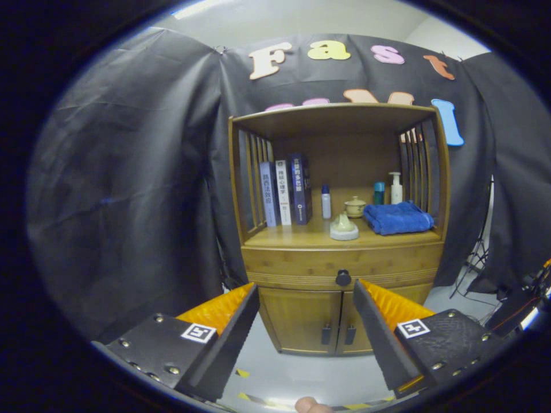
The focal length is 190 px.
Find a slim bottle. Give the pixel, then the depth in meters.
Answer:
(326, 202), 0.664 meters

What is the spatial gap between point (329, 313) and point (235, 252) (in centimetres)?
57.7

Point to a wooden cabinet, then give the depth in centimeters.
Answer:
(301, 260), 43.9 centimeters

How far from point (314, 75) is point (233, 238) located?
101.8 cm

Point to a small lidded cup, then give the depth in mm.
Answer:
[355,206], 622 mm

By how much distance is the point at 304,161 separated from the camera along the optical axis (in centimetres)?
65.2

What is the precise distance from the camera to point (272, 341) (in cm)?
55.3

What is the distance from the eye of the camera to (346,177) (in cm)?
71.4

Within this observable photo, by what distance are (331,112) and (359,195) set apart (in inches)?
16.66

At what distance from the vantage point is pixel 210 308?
10.0 cm

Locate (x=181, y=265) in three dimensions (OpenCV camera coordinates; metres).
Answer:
(-0.400, 0.269, 0.672)

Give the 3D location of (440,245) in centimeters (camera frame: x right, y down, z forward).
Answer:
(40.4, 11.0, 32.3)

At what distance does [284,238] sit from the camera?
0.511 metres

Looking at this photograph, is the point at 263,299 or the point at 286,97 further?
the point at 286,97

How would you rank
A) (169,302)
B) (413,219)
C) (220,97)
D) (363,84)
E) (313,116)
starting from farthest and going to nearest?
(220,97) > (363,84) > (169,302) > (313,116) > (413,219)

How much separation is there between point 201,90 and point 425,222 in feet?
3.677

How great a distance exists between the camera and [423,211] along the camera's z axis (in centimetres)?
41.9

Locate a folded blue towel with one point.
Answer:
(398, 217)

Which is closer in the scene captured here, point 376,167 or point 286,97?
point 376,167

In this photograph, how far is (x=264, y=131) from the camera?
588 mm

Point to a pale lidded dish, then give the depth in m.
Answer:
(344, 229), 0.442 m

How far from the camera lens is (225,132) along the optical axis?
831 mm

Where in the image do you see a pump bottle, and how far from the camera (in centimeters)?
(395, 188), 58.6 centimeters
